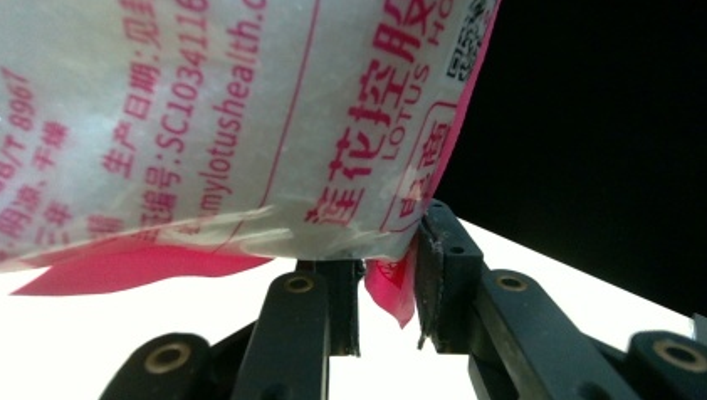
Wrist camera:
Compared to point <304, 195>, how much farther from the lens is point <101, 331>, in cm? Answer: roughly 10.6 centimetres
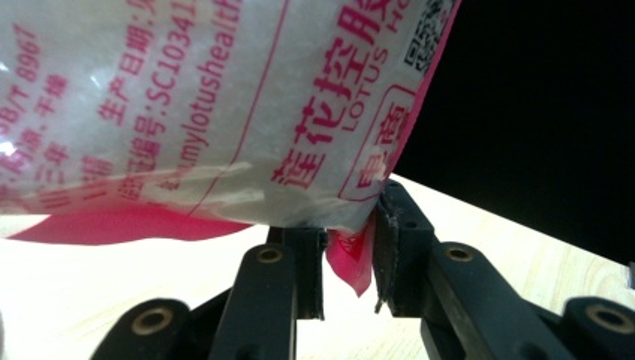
Compared to point <125, 258>, how much farther from the lens is point <441, 239>, in cm? Answer: roughly 7.3 centimetres
